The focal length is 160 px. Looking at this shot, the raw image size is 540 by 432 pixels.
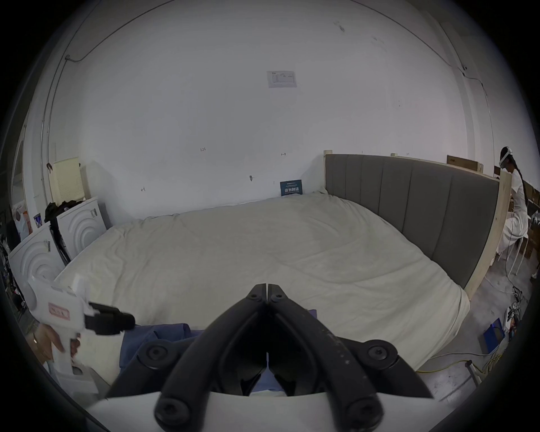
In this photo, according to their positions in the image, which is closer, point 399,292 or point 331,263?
point 399,292

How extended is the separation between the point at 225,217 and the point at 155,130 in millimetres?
981

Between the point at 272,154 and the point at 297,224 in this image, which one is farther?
the point at 272,154

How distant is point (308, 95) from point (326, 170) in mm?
637

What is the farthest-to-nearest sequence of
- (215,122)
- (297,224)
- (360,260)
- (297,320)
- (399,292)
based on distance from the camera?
(215,122) → (297,224) → (360,260) → (399,292) → (297,320)

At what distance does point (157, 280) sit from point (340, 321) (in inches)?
22.25

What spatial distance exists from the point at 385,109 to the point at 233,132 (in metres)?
1.49

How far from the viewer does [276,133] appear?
3.635 feet

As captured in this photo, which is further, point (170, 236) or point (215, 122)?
point (215, 122)

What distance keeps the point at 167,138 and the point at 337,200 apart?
4.382ft

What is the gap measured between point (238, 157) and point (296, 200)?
0.54m

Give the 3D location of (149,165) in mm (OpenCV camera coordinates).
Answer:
(-1014, -429, 1049)

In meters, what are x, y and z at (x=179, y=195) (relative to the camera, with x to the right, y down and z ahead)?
(-0.749, -0.177, 1.170)

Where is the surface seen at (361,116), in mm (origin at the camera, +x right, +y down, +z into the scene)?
(822, -904, 1103)

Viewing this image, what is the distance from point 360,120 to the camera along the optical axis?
1.12m

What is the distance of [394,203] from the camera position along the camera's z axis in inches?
19.75

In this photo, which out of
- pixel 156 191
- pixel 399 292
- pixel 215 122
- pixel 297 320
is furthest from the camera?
pixel 156 191

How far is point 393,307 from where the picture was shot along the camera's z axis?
258mm

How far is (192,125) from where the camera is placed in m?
1.00

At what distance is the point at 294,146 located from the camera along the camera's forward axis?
3.799 feet

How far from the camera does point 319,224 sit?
687 millimetres

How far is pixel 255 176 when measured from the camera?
47.57 inches

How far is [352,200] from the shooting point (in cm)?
82.5
